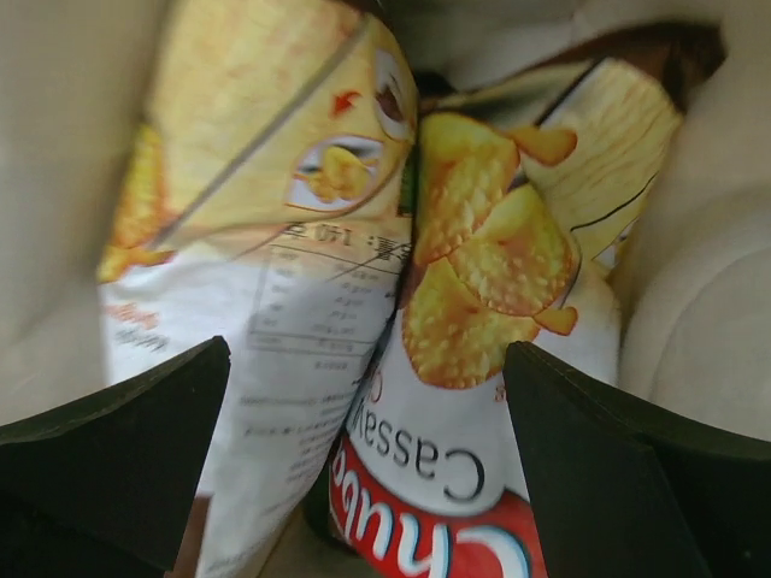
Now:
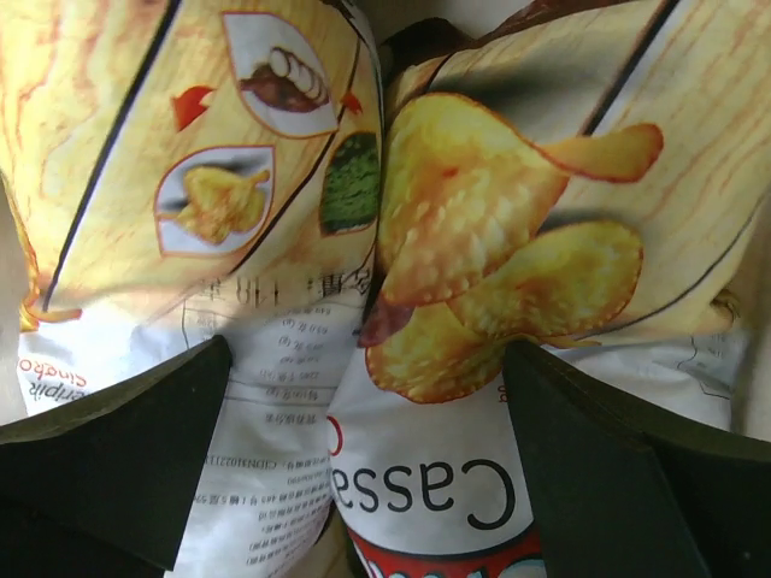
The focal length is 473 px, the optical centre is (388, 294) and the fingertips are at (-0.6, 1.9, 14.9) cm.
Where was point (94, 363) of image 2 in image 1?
[170, 303]
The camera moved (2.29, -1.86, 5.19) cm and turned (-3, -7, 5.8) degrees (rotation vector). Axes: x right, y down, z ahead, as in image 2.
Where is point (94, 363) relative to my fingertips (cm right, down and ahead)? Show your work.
Match in image 1: (170, 303)
Lens distortion: small
With the camera's turn undone = (170, 303) rotated by (3, 7, -5.8) degrees = (237, 297)
Disparity in x = 237 − 94 = 143 px
Pixels from centre = 237 − 388 = -151 px
Depth = (focal length × move right − pixels from centre × move ahead) ÷ disparity = (473 × 2.29 − (-151) × 5.19) ÷ 143 = (1083.17 − (-783.69)) ÷ 143 = 1866.86 ÷ 143 = 13.1 cm
Right of the camera = (x − centre x) × depth ÷ focal length = (94 − 388) × 13.1 ÷ 473 = -8.1 cm
Down from the camera = (y − centre y) × depth ÷ focal length = (363 − 294) × 13.1 ÷ 473 = 1.9 cm
From the fingertips = (right, down, depth) − fingertips = (-8.1, 1.9, 13.1) − (-0.6, 1.9, 14.9) = (-7.5, 0.0, -1.8) cm
If I closed now, would that point be between the fingertips? no
